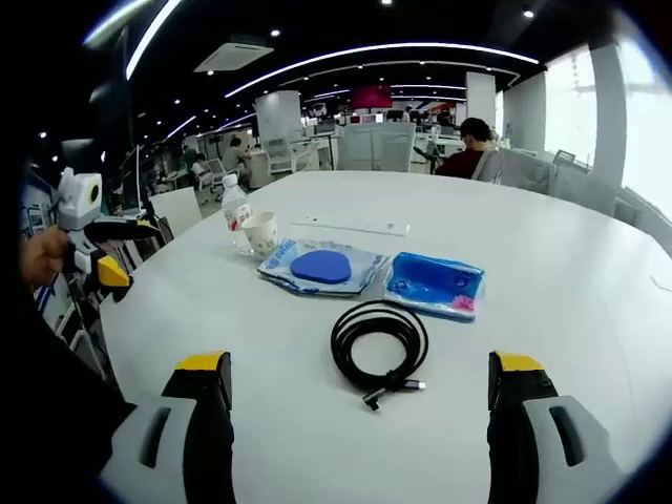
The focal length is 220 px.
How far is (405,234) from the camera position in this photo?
0.488 m

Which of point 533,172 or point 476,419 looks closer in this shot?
point 476,419

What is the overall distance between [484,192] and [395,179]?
386mm

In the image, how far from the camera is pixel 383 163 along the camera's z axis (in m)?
1.121

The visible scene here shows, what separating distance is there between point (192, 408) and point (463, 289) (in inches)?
16.06

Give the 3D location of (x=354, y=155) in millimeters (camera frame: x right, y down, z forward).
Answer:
(5, -583, 1200)

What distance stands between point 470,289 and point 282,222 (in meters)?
0.514

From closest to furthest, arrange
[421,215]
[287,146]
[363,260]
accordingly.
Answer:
[363,260]
[421,215]
[287,146]

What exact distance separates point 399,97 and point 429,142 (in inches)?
149.26

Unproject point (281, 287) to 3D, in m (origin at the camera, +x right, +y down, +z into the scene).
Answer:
(-0.123, 0.053, 0.369)

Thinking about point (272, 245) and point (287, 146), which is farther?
point (287, 146)

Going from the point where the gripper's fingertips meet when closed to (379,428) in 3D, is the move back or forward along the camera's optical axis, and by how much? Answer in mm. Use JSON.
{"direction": "forward", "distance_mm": 45}

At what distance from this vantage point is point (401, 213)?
1.936 feet

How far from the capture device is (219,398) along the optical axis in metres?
0.063

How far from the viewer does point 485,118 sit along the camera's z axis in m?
3.909

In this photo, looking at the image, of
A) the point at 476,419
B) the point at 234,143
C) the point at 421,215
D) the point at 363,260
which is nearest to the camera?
the point at 476,419

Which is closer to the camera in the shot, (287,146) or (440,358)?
(440,358)

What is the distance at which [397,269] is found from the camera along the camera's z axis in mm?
326

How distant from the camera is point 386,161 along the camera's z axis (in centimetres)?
111.1

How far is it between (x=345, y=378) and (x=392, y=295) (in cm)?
13.6

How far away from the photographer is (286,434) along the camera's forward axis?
6.61 inches

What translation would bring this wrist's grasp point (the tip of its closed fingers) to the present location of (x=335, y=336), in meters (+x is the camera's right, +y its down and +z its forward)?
(-0.032, 0.038, 0.121)

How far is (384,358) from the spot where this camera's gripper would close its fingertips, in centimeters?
13.6

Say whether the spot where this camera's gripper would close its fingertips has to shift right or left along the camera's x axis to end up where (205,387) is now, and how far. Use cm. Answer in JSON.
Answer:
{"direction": "left", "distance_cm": 7.0}

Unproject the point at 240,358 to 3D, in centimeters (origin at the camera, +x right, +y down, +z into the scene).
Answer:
(-15.1, 13.7, 24.9)

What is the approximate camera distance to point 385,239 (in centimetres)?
47.7

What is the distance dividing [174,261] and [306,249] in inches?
16.29
